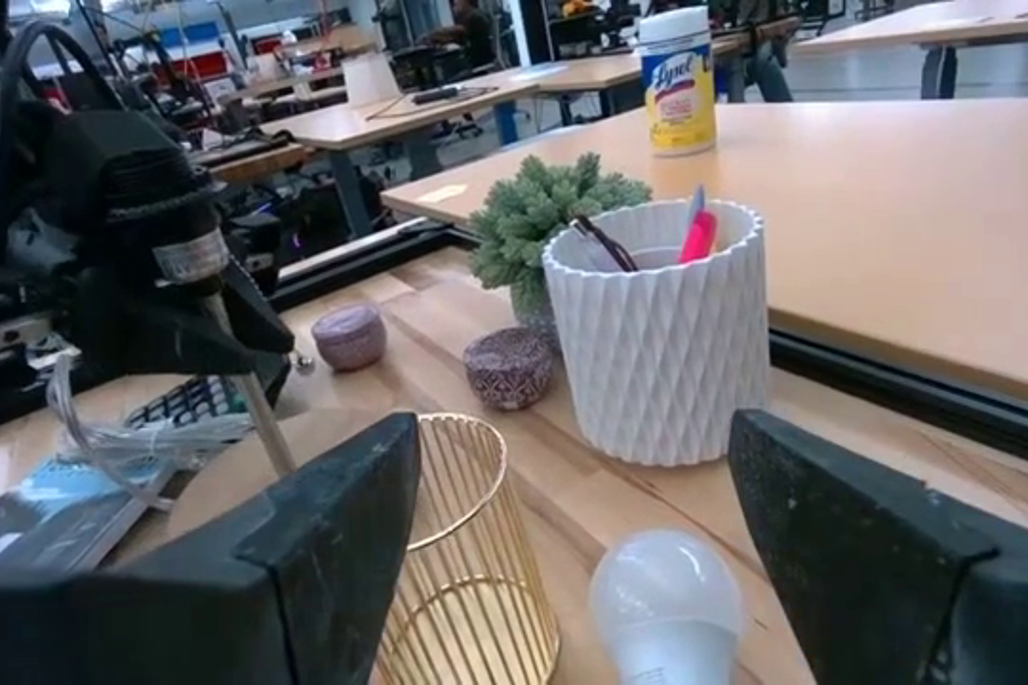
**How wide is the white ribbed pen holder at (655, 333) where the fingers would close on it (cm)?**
11.0

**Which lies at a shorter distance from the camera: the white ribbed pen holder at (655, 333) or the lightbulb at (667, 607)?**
lightbulb

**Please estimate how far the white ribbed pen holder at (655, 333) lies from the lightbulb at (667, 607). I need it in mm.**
129

